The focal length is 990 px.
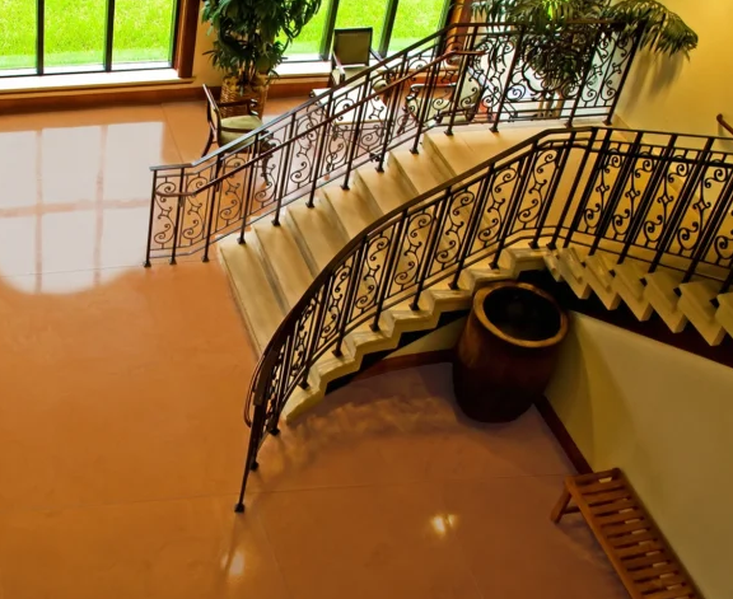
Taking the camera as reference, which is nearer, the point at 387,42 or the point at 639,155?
the point at 639,155

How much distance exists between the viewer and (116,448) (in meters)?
6.14

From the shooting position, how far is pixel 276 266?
732 cm

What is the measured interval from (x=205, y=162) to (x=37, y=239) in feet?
4.65

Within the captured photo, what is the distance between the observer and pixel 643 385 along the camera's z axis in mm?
6042

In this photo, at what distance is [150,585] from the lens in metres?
5.48

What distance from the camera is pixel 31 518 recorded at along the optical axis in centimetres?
568

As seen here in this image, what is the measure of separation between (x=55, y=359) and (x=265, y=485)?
5.60 ft

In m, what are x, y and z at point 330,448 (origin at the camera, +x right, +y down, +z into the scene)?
(-0.23, 0.97, 6.42)

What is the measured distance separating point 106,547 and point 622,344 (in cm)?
331

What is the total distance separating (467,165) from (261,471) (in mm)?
2720

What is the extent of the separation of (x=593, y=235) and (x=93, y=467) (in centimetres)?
341

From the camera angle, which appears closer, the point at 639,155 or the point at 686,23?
the point at 639,155

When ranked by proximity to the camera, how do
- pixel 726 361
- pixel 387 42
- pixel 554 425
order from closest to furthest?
pixel 726 361 < pixel 554 425 < pixel 387 42

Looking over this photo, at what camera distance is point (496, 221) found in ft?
21.4

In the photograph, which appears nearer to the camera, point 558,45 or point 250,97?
point 558,45

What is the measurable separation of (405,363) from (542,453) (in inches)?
44.8

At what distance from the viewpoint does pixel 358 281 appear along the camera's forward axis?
20.5 feet

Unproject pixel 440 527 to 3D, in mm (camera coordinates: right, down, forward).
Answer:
(460, 1407, 6114)

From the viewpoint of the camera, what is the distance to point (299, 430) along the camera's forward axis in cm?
648

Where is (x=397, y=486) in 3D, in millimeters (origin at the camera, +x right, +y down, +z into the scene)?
(198, 1187, 6284)

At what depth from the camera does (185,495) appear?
235 inches

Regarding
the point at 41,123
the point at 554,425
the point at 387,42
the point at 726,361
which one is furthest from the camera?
the point at 387,42
